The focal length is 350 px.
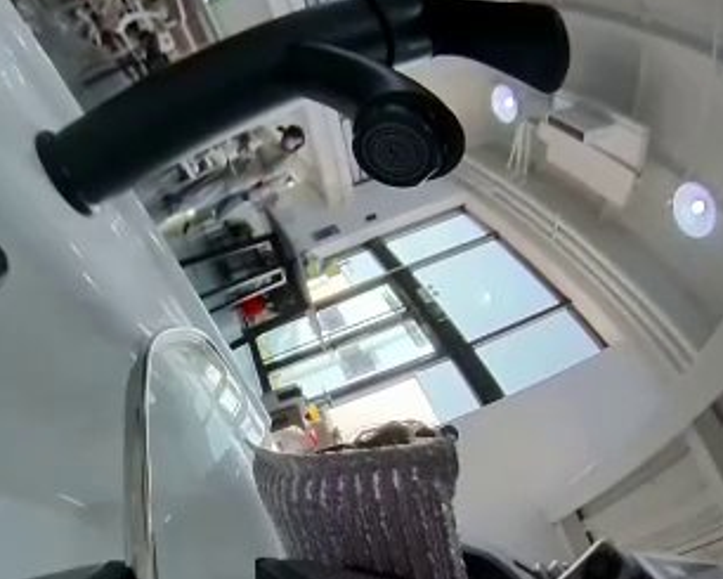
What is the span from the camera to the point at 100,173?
11.9cm

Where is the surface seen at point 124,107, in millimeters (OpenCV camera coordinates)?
(-82, -77, 116)

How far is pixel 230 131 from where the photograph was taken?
142 mm

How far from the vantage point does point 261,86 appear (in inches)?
5.18

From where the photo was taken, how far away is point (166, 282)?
22.3 cm

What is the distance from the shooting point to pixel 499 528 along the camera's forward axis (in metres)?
2.997

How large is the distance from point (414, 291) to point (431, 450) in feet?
16.916

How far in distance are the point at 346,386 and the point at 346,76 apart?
4.339 metres

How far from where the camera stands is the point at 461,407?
4042mm

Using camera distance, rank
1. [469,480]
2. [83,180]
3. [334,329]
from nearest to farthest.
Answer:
1. [83,180]
2. [469,480]
3. [334,329]

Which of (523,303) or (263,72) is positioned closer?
(263,72)

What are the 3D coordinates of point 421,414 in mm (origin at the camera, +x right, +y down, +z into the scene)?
(719, 1328, 4000)

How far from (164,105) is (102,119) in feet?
0.082

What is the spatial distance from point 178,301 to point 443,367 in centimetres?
441.1

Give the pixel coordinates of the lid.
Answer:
(199, 483)

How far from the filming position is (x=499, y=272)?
5318 millimetres

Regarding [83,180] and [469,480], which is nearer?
[83,180]

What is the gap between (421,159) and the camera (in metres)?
0.096
